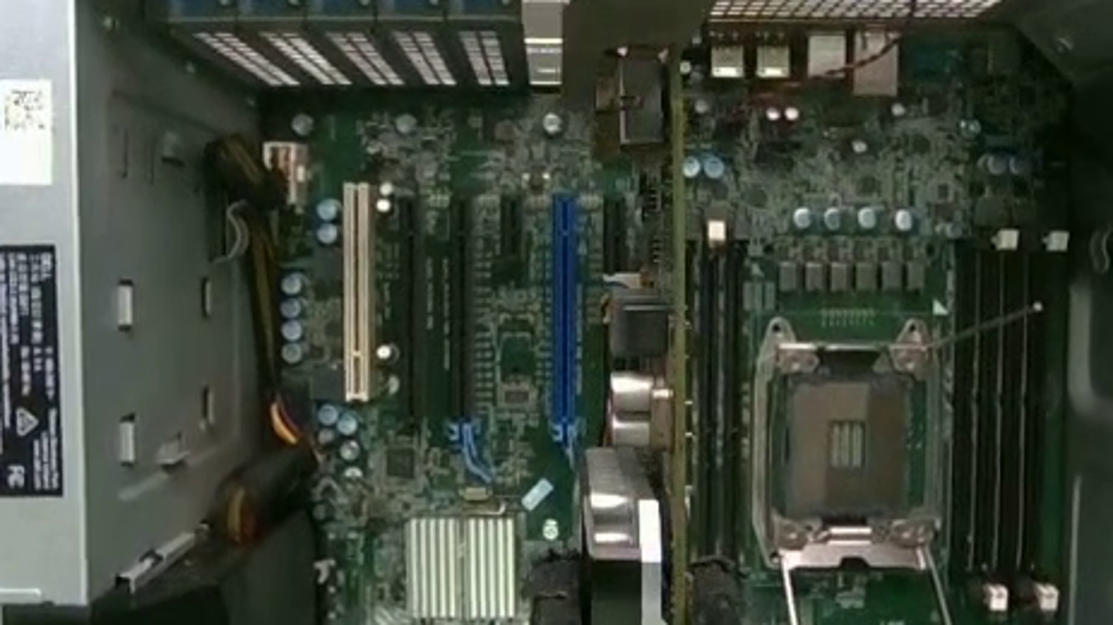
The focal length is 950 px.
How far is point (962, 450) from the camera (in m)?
0.39
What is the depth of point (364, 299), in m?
0.37
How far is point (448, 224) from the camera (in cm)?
38.3
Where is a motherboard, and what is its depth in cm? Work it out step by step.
Location: (477, 243)
Edge pixels: (283, 369), (1060, 356)
Apparent size = sqrt((1060 - 283)**2 + (369 - 356)**2) = 777 px
Physical size ~ 31.8 cm
Depth = focal length * physical size / apparent size = 950 * 31.8 / 777 = 38.9 cm
